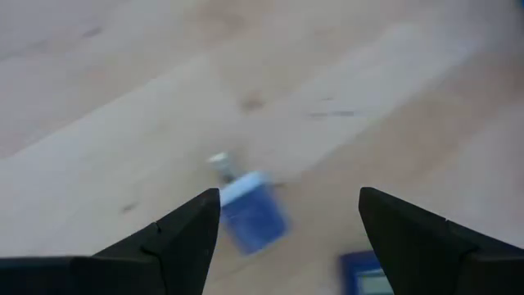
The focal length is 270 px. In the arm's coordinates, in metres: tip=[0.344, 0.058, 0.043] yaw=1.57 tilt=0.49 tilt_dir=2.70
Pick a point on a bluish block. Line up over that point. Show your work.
Bluish block: pixel (251, 215)
Going straight down, the gripper lands at: (263, 190)
Error right in the image ≈ -0.009 m
Error up in the image ≈ -0.012 m
Image right, in the arm's axes = (cos(yaw), sin(yaw)) = (cos(1.57), sin(1.57)) = (0.001, 1.000)
Image up, in the arm's axes = (-sin(yaw), cos(yaw)) = (-1.000, 0.001)
Move = error right × image right + error up × image up = -0.009 × (0.001, 1.000) + (-0.012) × (-1.000, 0.001) = (0.012, -0.009) m
Goal = tip + move = (0.344, 0.058) + (0.012, -0.009) = (0.356, 0.049) m
Distance to move = √(0.012² + (-0.009)²) = 0.015 m
Lined up already (within 0.02 m)? 0.015 < 0.02, so yes
